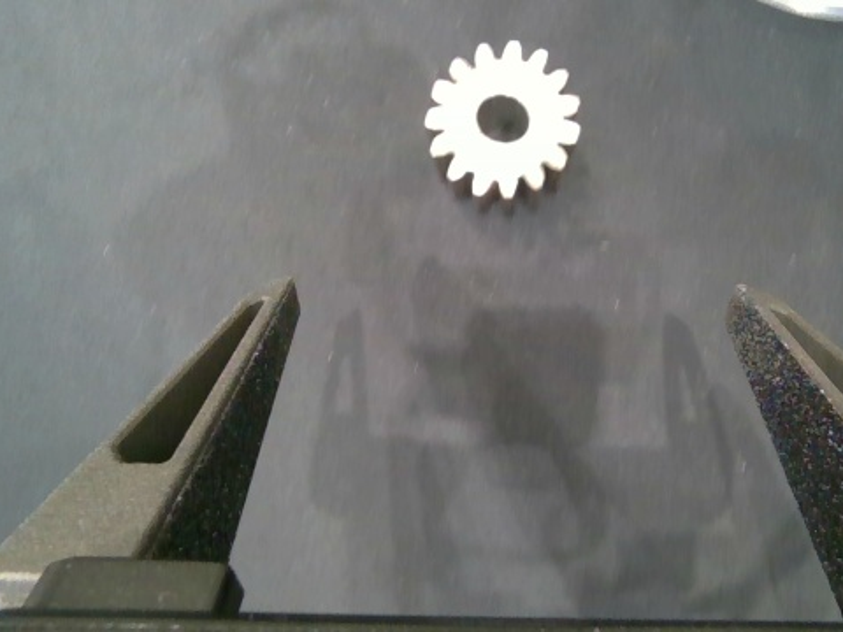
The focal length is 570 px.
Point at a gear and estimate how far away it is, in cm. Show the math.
Position in the image: (503, 113)
Edge pixels: (425, 120), (569, 120)
Span in the image = 569 - 425 = 144 px
True span: about 3.9 cm
Depth = focal length * true span / span in the image = 570 * 3.9 / 144 = 15.4 cm
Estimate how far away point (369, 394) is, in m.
0.18
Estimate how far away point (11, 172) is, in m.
0.18
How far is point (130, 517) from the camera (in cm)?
6.9
